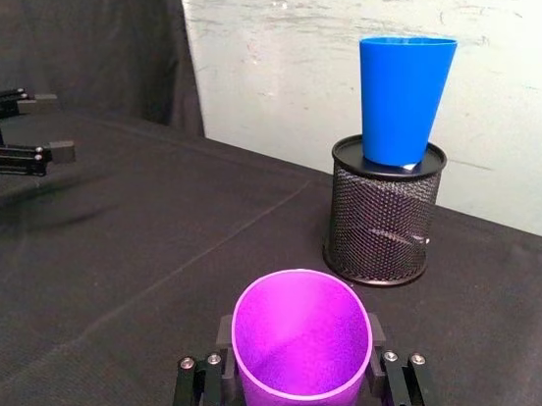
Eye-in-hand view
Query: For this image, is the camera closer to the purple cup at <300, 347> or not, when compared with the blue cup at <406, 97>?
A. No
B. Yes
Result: B.
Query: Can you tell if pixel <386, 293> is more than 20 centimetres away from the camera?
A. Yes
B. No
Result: A.
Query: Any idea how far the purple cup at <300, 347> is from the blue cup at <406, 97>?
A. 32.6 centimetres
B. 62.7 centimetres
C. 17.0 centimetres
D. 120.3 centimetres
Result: C.
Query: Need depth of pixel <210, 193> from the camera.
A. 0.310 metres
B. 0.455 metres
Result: B.
